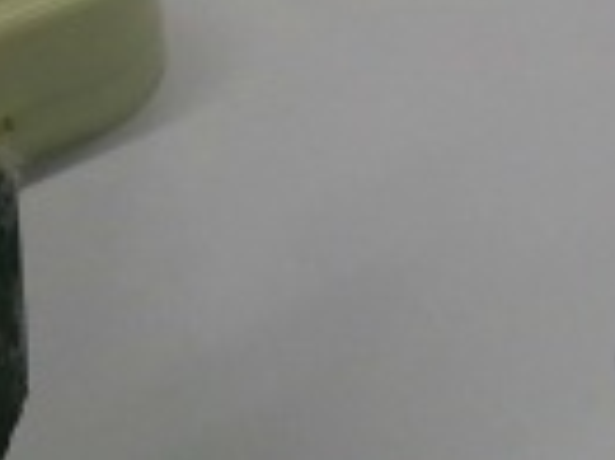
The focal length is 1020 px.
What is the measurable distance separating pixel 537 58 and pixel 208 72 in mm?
64

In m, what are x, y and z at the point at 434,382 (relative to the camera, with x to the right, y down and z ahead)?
(0.019, 0.023, 0.161)

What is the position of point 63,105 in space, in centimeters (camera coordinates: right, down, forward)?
(-4.1, -2.1, 16.6)

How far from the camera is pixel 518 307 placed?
0.17 m

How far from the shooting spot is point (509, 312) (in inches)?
6.68

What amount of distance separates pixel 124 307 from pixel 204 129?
38 mm

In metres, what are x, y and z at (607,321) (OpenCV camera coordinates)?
(0.048, 0.015, 0.171)

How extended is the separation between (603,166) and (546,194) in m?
0.01

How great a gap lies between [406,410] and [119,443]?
43mm

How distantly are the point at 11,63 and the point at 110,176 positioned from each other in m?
0.03

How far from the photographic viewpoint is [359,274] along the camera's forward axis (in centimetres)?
16.9

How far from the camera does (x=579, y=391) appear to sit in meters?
0.16

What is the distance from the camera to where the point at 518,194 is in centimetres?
18.3

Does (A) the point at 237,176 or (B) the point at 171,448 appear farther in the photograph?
(A) the point at 237,176

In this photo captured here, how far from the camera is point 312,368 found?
0.16m

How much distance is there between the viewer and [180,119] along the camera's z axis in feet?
0.60

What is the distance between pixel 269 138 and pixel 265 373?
0.04m

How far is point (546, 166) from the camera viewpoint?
0.19m

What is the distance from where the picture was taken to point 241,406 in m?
0.15
